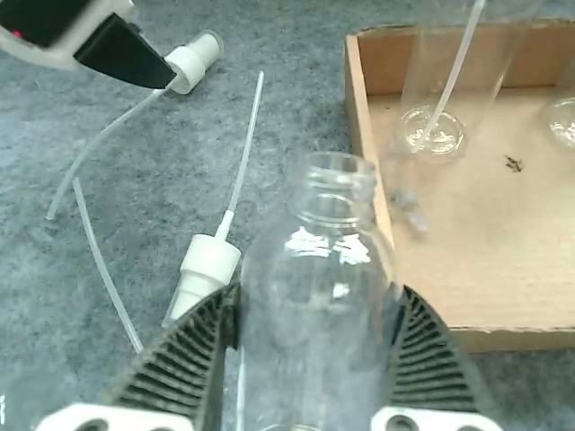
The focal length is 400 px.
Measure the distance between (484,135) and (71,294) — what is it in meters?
0.22

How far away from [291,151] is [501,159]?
0.366ft

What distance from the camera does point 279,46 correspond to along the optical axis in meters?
0.27

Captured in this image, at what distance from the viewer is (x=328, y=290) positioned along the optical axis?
0.323 feet

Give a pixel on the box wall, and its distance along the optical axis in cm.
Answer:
(359, 108), 18.2 cm

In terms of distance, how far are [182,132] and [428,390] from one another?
19.6cm

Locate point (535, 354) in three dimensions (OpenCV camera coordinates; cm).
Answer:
(9.7, 5.7, 16.6)

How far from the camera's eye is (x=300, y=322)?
3.93 inches

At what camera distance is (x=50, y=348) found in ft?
0.57

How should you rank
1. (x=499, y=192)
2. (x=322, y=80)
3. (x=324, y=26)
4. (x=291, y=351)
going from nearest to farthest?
(x=291, y=351), (x=499, y=192), (x=322, y=80), (x=324, y=26)

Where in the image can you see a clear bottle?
(328,260)

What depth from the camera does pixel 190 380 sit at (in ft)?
0.28

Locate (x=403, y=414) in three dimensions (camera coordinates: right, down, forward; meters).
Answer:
(0.020, 0.037, 0.075)

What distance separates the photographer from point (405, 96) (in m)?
0.22

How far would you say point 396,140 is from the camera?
0.22m

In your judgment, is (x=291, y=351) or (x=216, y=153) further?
(x=216, y=153)

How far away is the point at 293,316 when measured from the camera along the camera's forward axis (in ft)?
0.33

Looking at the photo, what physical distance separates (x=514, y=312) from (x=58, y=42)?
0.21m

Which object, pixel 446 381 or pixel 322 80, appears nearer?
pixel 446 381
